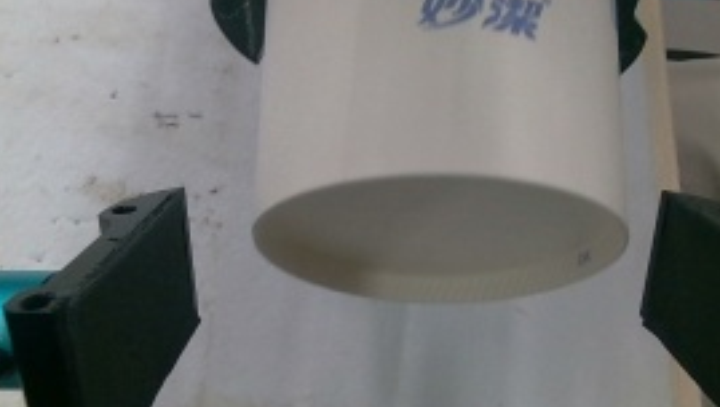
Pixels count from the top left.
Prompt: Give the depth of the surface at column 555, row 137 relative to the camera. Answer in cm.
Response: 6.9 cm

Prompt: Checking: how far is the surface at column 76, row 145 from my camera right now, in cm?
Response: 19.3 cm

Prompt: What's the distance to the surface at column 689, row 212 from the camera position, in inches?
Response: 3.6 in

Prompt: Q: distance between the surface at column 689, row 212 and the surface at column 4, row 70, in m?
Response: 0.211 m

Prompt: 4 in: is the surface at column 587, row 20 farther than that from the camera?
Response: Nope

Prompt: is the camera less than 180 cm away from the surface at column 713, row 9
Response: Yep

